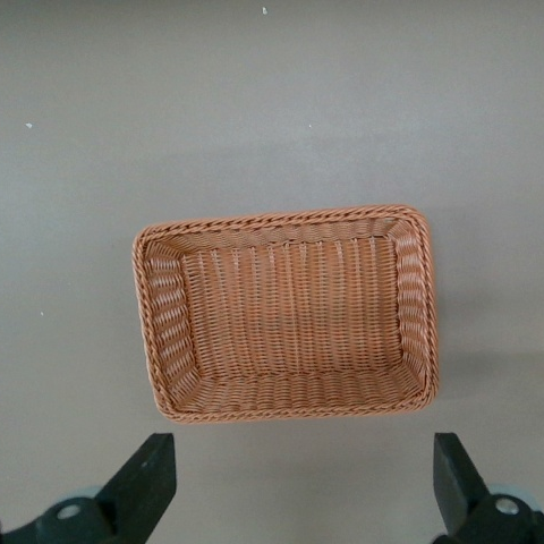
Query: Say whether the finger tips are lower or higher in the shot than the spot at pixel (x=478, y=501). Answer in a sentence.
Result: In the shot, the finger tips appear higher than the spot at pixel (x=478, y=501).
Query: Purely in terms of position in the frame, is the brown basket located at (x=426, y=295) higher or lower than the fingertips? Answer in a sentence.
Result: The brown basket located at (x=426, y=295) is higher in the frame.
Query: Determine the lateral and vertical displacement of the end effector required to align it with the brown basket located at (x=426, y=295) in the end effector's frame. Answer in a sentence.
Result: Shift 11.5 centimetres to the right and 1.2 centimetres up.
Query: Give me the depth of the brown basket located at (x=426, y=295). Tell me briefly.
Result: 49.5 centimetres from the camera.
